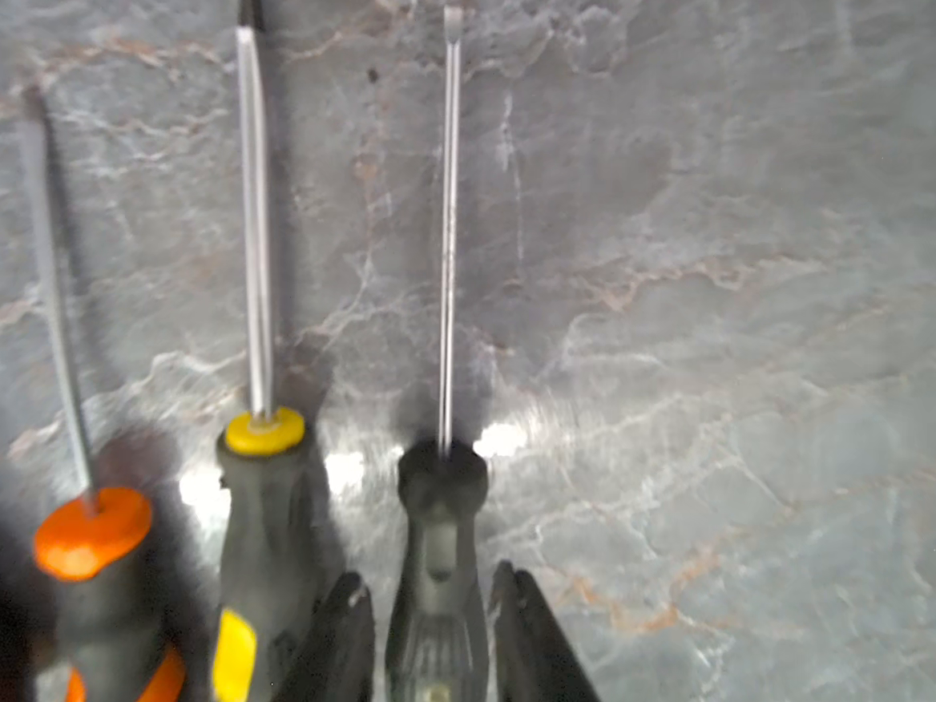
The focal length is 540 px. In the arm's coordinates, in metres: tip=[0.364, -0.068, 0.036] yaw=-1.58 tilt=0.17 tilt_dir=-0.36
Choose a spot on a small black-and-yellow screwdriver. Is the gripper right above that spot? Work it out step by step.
Small black-and-yellow screwdriver: at (434, 632)
Where the gripper would land: (427, 565)
Gap right in the picture ≈ 0.001 m
Gap up in the picture ≈ -0.014 m
Picture right, in the arm's axes = (cos(yaw), sin(yaw)) = (cos(-1.58), sin(-1.58)) = (-0.009, -1.000)
Picture up, in the arm's axes = (-sin(yaw), cos(yaw)) = (1.000, -0.009)
Move = gap right × picture right + gap up × picture up = 0.001 × (-0.009, -1.000) + (-0.014) × (1.000, -0.009) = (-0.014, -0.001) m
Goal = tip + move = (0.364, -0.068) + (-0.014, -0.001) = (0.350, -0.069) m
Length of the move = √((-0.014)² + (-0.001)²) = 0.014 m
Lined up (within 0.02 m)? 0.014 < 0.02, so yes
